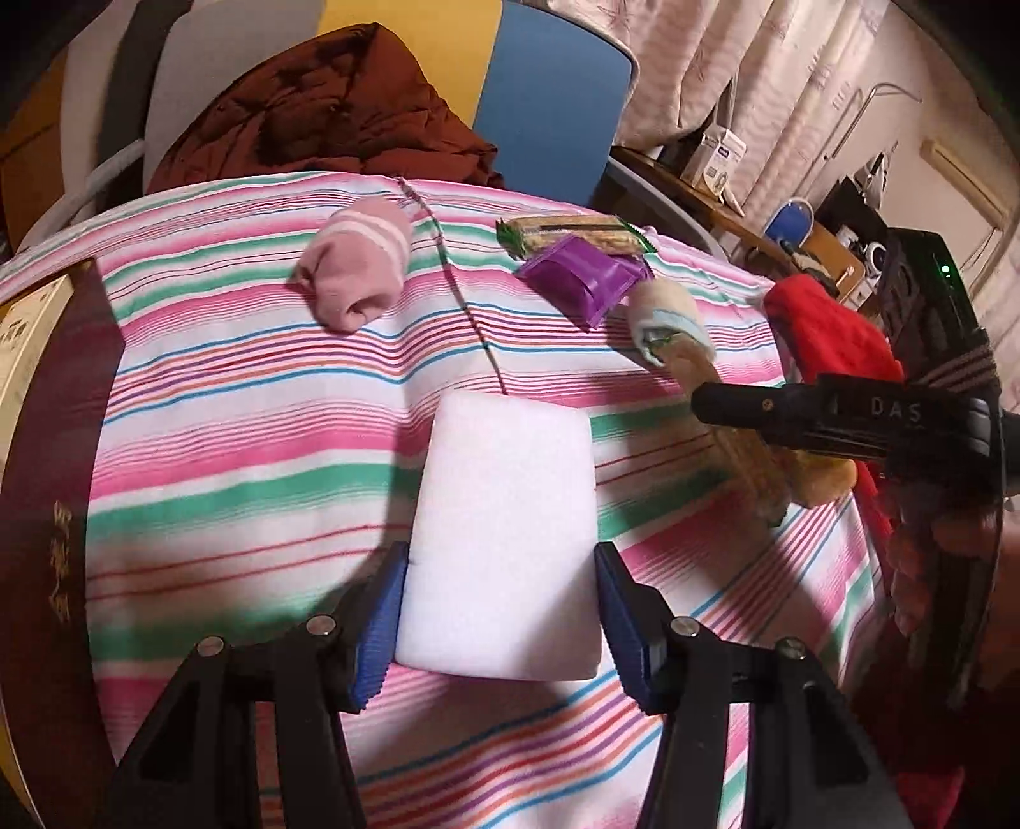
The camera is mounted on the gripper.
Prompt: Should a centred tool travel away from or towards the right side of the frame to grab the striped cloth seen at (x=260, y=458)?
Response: away from

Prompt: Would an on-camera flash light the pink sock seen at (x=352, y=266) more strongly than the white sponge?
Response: no

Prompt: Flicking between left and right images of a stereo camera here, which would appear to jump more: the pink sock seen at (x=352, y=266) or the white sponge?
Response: the white sponge

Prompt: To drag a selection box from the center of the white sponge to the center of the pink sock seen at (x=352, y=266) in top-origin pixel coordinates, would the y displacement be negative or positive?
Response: negative

